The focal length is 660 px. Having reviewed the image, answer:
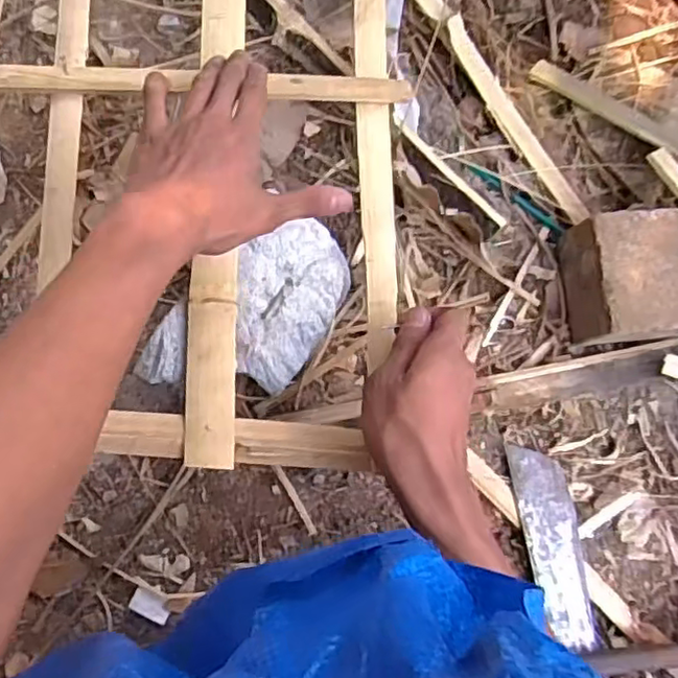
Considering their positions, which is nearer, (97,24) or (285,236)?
(285,236)

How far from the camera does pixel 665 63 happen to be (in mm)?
636

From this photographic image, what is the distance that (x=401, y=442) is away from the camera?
1.354 ft

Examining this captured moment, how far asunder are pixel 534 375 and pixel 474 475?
0.095 metres

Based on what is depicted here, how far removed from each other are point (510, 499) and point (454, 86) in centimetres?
36.8

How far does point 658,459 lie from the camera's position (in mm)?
607

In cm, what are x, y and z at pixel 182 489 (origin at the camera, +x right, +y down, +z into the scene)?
(-13.1, 12.3, 52.0)

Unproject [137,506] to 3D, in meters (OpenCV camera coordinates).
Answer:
(-0.167, 0.137, 0.513)

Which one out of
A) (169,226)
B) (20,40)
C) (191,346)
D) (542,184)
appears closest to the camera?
(169,226)

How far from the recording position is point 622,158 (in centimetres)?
63.8

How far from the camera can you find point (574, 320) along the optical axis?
60.2 cm

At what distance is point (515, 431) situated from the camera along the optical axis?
1.929 ft

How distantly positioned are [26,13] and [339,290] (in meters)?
0.368

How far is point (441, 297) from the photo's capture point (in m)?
0.592

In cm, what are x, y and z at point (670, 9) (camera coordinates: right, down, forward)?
(27.5, -28.3, 64.5)

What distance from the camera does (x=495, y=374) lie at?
58.9 centimetres

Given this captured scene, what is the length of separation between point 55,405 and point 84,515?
287 millimetres

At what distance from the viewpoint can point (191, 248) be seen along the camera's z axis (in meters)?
0.380

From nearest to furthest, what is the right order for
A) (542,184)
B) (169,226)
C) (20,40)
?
(169,226) → (20,40) → (542,184)

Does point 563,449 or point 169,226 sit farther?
point 563,449

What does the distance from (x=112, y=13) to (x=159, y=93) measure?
20.8cm

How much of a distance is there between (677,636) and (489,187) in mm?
401

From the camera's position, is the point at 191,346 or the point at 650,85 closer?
the point at 191,346
